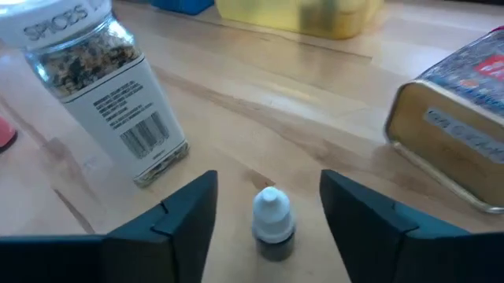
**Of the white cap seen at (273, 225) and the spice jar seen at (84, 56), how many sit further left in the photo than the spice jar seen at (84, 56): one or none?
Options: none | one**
none

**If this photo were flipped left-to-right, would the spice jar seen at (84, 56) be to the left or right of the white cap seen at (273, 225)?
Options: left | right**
right

